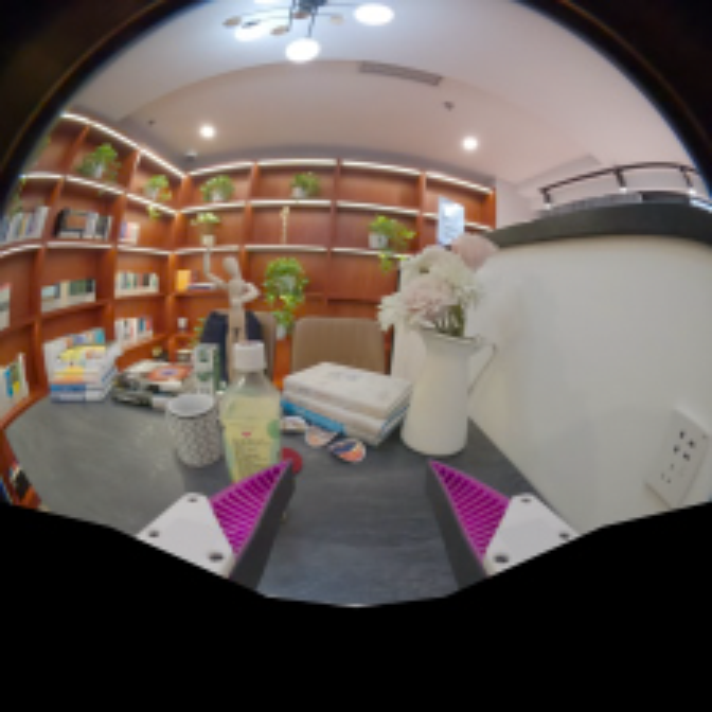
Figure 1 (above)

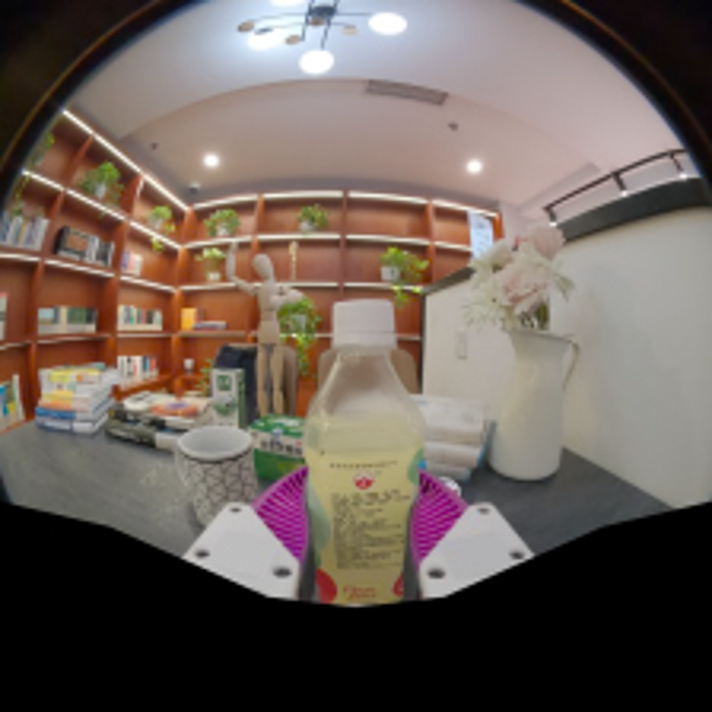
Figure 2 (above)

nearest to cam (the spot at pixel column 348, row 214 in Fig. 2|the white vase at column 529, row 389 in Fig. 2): the white vase at column 529, row 389 in Fig. 2
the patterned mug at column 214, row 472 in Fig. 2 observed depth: 0.2 m
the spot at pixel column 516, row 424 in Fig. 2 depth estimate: 0.3 m
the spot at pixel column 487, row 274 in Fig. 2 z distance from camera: 0.4 m
